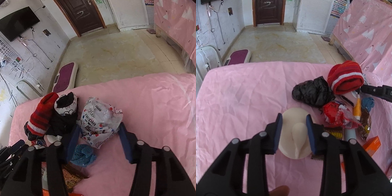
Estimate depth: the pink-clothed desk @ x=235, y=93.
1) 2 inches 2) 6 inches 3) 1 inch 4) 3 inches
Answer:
2)
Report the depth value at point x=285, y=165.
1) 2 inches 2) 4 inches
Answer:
2)
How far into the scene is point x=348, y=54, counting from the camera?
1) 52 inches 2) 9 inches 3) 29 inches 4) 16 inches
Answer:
1)
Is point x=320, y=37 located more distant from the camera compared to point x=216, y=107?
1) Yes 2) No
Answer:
1)
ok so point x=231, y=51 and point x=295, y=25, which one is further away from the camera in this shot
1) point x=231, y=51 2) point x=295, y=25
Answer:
2)
